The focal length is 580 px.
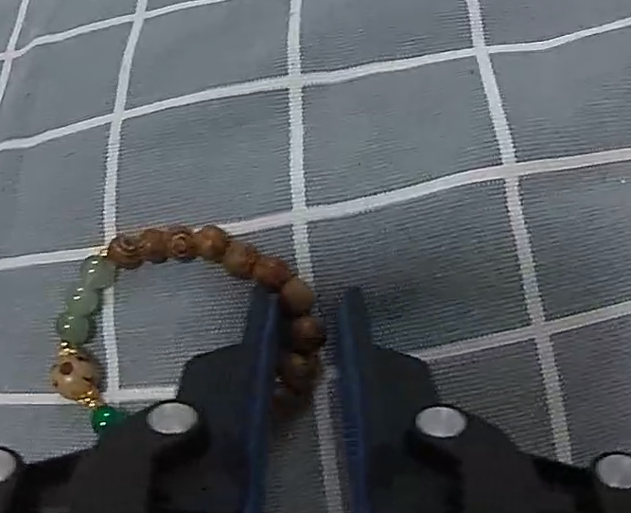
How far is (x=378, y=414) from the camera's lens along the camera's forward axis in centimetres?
8.8

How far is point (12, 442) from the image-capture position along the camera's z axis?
0.424 ft

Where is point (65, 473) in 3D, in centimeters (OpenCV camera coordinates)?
(-3.5, 3.2, 7.5)

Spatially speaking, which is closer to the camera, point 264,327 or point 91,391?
point 264,327

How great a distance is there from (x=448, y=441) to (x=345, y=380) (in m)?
0.026

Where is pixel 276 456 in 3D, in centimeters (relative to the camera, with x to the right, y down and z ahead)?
(-0.8, 4.4, 12.2)

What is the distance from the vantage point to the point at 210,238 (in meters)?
0.132

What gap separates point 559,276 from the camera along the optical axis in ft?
0.399

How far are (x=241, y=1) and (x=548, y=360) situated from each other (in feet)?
0.415

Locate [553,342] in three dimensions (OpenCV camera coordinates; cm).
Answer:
(5.1, 2.0, 11.8)

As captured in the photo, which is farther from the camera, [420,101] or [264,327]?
[420,101]

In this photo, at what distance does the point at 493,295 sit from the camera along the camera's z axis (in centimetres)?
12.3

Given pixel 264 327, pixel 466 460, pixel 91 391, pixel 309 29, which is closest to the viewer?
pixel 466 460

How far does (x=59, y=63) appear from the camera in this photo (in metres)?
0.161

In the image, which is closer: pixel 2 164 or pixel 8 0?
pixel 2 164

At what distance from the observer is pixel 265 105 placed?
144 millimetres

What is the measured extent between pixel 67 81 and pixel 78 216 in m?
0.046

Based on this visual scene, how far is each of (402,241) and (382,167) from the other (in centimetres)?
1.9

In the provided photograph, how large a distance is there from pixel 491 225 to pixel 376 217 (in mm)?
26

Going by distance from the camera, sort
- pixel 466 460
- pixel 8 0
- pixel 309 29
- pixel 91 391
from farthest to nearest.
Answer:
pixel 8 0
pixel 309 29
pixel 91 391
pixel 466 460

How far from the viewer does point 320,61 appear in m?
0.145

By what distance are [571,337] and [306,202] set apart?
68 millimetres

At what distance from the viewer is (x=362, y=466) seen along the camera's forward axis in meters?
0.079
